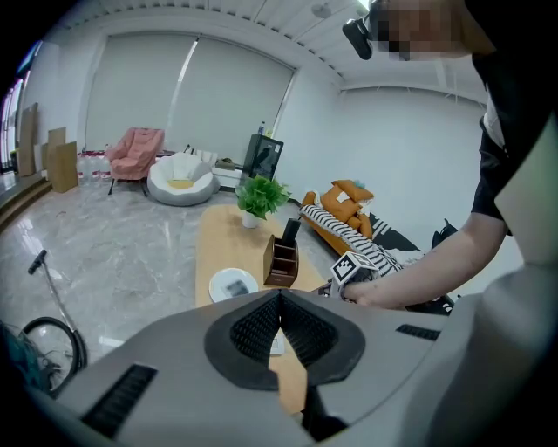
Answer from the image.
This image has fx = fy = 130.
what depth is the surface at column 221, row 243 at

From where the picture was taken, the surface at column 221, row 243 is about 54 centimeters away.

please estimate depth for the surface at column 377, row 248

The distance between the lens and the surface at column 377, row 248 is 121 centimeters.

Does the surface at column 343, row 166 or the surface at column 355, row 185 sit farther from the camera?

Of the pair the surface at column 343, row 166 and the surface at column 355, row 185, the one farther out is the surface at column 343, row 166.

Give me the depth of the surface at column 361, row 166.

From where the picture was taken, the surface at column 361, row 166 is about 178 centimeters away.

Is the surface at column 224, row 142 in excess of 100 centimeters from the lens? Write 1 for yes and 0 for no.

1

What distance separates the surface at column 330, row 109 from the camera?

The distance from the camera to the surface at column 330, row 109 is 203 centimeters.

